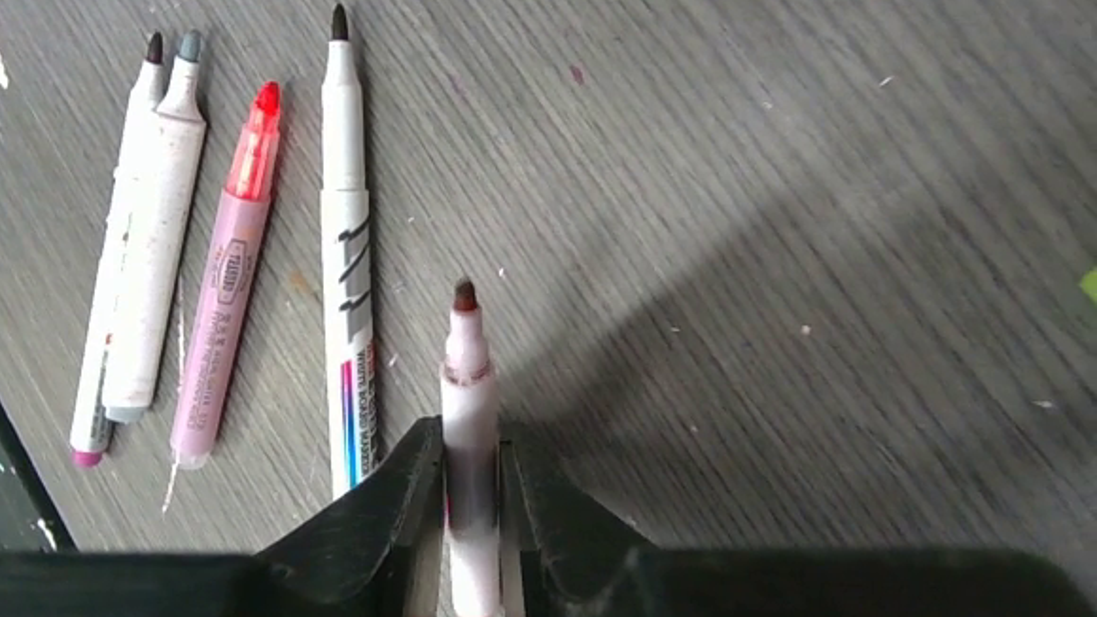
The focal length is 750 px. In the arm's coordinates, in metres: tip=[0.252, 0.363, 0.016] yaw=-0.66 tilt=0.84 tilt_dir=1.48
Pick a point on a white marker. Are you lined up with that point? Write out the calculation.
White marker: pixel (174, 154)
Going straight down, the gripper lands at: (486, 428)
Gap right in the picture ≈ -0.083 m
Gap up in the picture ≈ 0.057 m
Picture right, in the arm's axes = (cos(yaw), sin(yaw)) = (cos(-0.66), sin(-0.66)) = (0.790, -0.613)
Picture up, in the arm's axes = (-sin(yaw), cos(yaw)) = (0.613, 0.790)
Move = gap right × picture right + gap up × picture up = -0.083 × (0.790, -0.613) + 0.057 × (0.613, 0.790) = (-0.031, 0.096) m
New position = tip + move = (0.252, 0.363) + (-0.031, 0.096) = (0.221, 0.459) m
Distance to move = √((-0.031)² + 0.096²) = 0.101 m
Lined up (within 0.02 m)? 0.101 ≥ 0.02, so no
